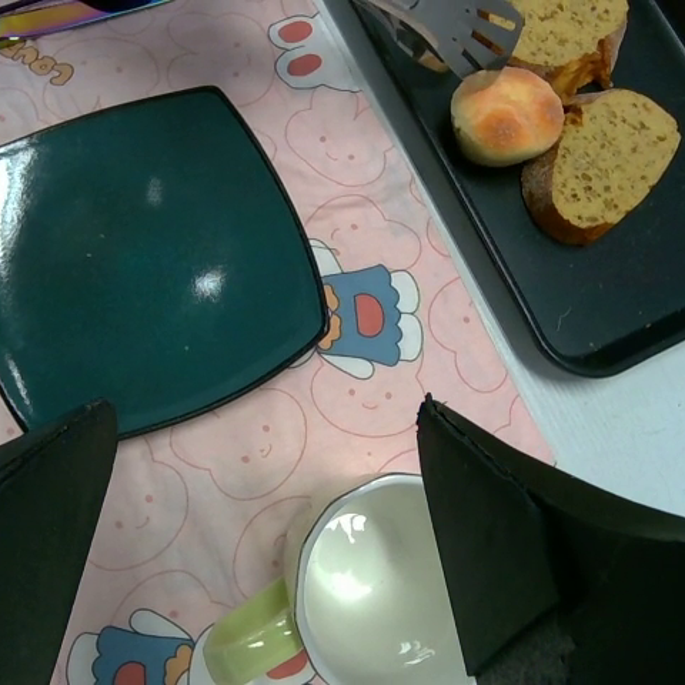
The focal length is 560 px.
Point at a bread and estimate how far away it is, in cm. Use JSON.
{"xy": [614, 150], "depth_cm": 34.9}
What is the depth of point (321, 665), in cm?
19.0
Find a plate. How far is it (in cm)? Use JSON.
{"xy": [133, 257], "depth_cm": 31.4}
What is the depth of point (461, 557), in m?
0.112
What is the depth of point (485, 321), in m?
0.341
